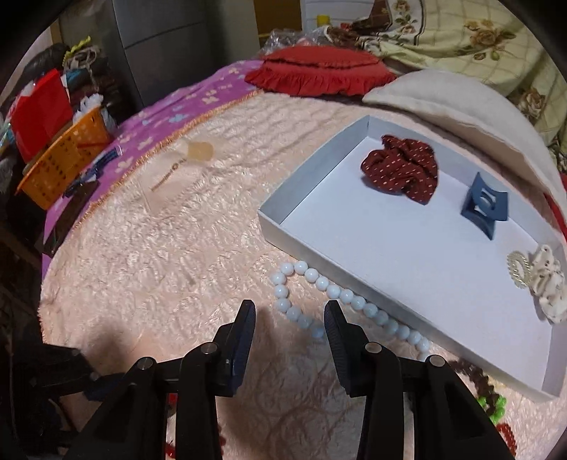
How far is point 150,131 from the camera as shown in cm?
34.6

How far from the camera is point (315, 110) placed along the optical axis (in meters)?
0.29

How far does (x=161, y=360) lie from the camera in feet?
0.40

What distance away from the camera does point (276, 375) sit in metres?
0.12

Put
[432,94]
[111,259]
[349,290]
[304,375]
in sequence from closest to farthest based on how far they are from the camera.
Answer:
[304,375] → [349,290] → [111,259] → [432,94]

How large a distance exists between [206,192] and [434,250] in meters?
0.22

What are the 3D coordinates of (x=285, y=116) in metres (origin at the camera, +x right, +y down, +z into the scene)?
(0.000, -0.205, 0.287)

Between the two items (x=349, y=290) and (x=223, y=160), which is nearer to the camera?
(x=349, y=290)

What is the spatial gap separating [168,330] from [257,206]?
0.413 ft

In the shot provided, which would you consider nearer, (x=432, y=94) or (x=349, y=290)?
(x=349, y=290)

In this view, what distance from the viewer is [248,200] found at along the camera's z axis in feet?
0.63

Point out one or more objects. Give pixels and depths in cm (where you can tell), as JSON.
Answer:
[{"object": "maroon scrunchie", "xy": [400, 168], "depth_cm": 16.6}, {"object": "orange basket", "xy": [60, 159]}, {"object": "cream hair clip", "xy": [546, 283]}, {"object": "shallow white box", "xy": [269, 217]}]

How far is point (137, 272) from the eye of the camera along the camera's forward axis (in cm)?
16.1

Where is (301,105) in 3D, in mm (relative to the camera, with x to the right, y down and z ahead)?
(26, -242, 305)

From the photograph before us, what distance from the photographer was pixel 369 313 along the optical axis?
12.8cm

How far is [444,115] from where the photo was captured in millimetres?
217

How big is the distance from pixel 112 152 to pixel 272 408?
49.3cm

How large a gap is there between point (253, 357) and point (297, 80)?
429 millimetres
